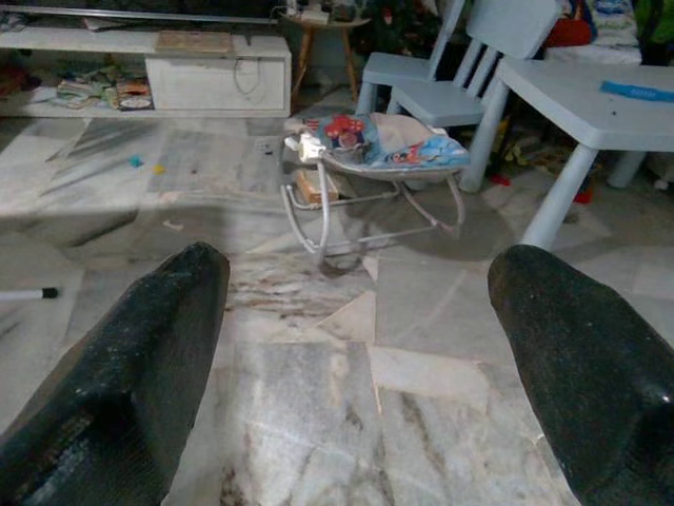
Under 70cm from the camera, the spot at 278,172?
No
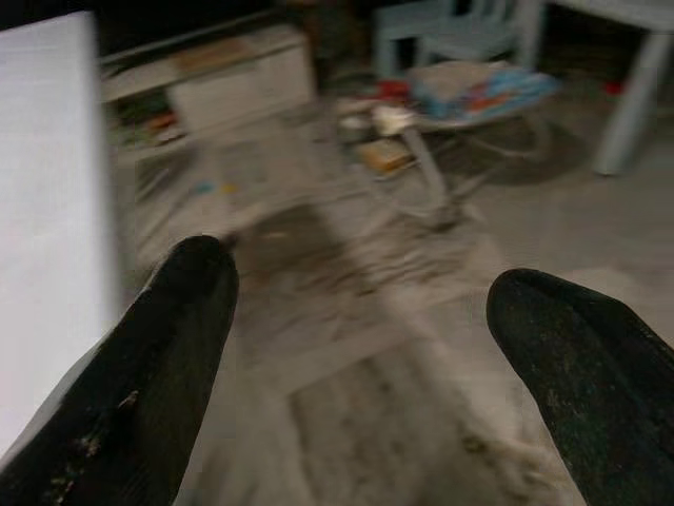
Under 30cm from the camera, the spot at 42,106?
No
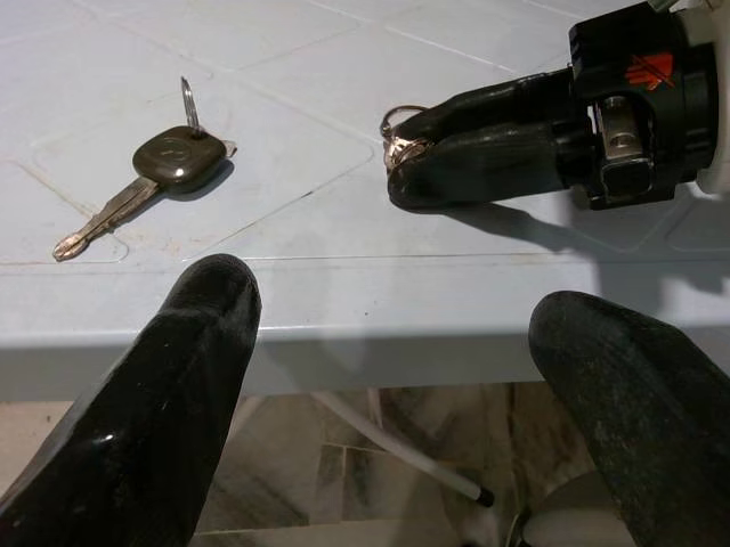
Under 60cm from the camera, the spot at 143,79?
Yes
